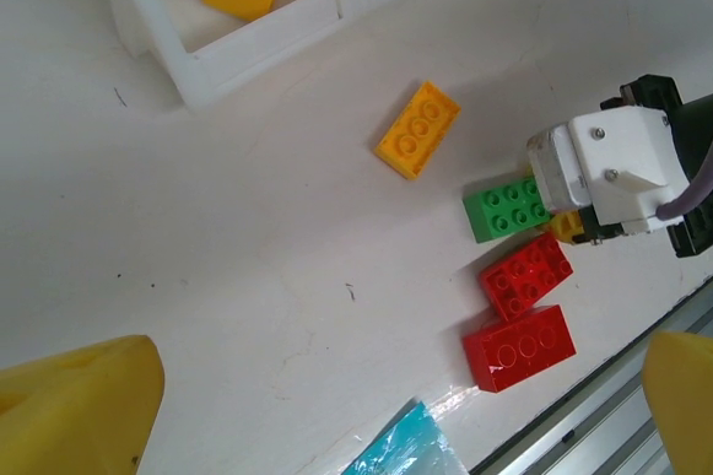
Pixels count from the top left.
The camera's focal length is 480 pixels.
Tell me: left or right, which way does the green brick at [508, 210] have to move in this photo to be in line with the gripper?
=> left
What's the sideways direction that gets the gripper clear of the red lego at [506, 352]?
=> left
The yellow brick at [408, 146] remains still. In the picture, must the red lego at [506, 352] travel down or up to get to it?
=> up
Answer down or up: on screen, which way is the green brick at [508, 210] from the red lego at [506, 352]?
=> up
